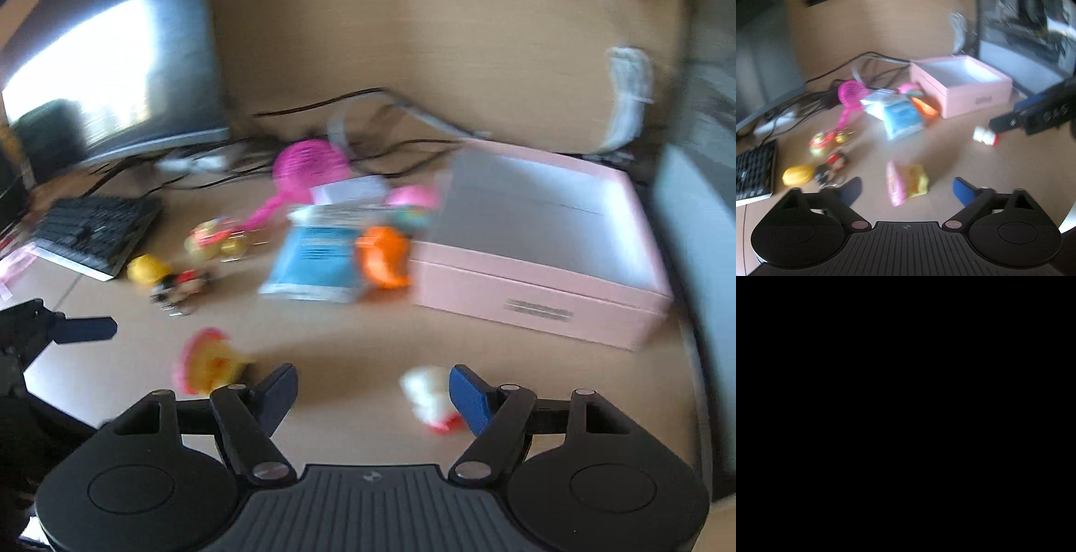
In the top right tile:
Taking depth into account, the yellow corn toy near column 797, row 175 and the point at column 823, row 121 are 18 cm apart.
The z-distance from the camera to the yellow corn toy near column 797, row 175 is 22 cm.
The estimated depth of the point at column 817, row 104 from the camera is 42 cm.
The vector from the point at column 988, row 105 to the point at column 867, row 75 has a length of 37 cm.
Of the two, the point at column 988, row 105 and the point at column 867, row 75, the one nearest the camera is the point at column 988, row 105.
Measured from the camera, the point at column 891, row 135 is 26 cm away.
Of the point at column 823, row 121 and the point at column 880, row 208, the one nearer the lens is the point at column 880, row 208.
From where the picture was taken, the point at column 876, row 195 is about 21 cm away.
